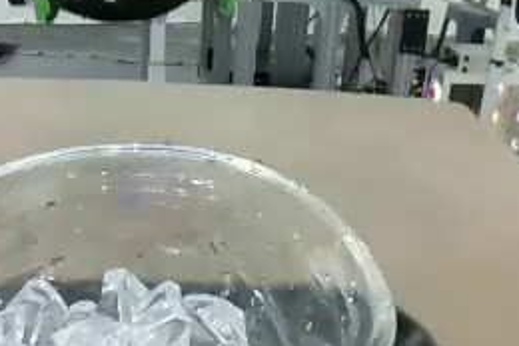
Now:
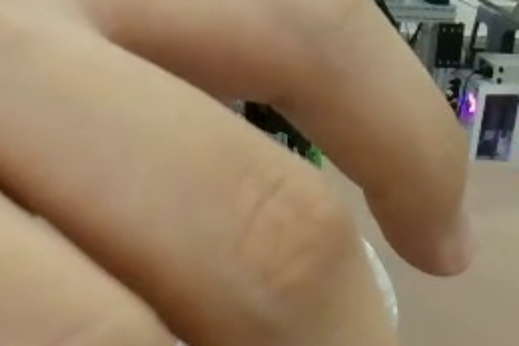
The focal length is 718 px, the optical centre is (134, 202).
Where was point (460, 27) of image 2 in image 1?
[425, 13]
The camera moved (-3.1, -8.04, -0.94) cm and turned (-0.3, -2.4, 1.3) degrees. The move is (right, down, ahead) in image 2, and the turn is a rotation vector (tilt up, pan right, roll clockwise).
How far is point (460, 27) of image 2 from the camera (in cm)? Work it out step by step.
Match in image 1: (425, 13)
Lens distortion: too large to triangulate
Estimated depth ≈ 214.1 cm
